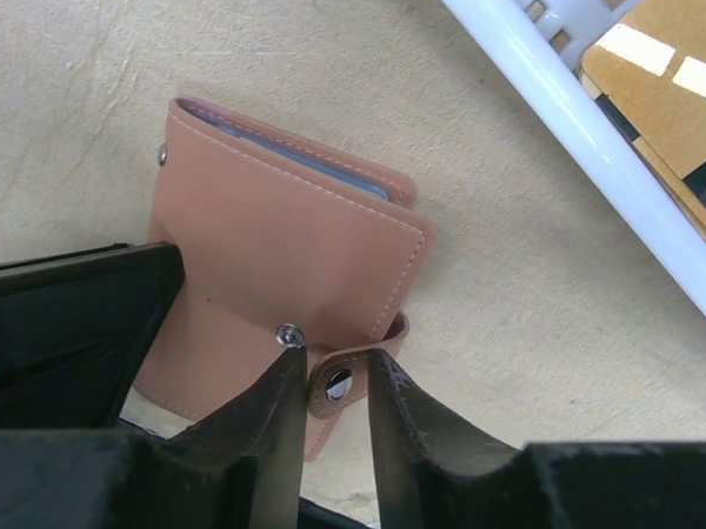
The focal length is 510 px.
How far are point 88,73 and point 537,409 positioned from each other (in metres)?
0.18

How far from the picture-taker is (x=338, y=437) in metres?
0.20

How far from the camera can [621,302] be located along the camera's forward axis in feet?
0.52

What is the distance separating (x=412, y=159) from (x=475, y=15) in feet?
0.19

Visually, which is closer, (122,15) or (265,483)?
(265,483)

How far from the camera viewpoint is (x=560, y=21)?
0.12 metres

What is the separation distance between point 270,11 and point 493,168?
0.07 m

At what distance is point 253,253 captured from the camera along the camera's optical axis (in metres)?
0.15

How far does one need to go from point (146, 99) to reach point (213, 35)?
0.093ft

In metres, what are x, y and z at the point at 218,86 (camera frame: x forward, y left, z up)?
(0.143, 0.038, 0.050)

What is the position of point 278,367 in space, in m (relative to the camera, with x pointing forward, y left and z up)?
(0.121, 0.018, -0.025)

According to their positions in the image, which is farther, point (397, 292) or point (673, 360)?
point (673, 360)

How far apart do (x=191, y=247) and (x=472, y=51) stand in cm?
9.5

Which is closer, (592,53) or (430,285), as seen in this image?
(592,53)

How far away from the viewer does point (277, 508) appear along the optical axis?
0.234 feet

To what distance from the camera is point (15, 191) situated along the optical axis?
168 mm

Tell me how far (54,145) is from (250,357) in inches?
3.57

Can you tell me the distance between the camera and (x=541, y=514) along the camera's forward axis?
3.0cm

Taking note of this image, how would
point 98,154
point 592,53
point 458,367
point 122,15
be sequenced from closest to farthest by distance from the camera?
point 592,53 < point 122,15 < point 98,154 < point 458,367

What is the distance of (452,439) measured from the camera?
7.9cm

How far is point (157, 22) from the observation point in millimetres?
137

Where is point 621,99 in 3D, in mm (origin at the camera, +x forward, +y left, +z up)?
(104, -54, 33)

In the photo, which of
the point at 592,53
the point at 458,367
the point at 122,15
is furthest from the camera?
the point at 458,367
